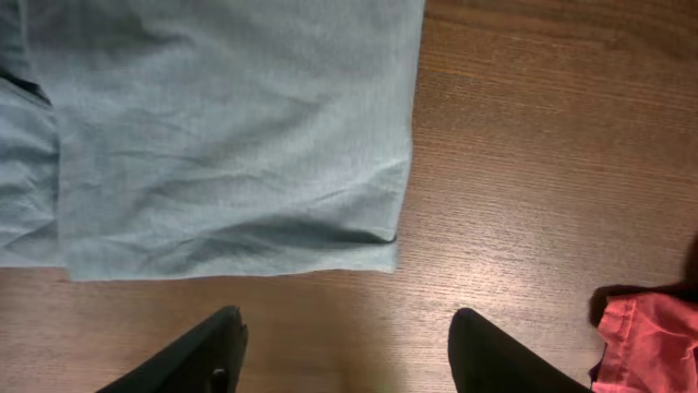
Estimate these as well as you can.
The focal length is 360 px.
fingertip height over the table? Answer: 141 mm
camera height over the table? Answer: 221 mm
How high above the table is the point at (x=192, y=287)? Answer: 0 mm
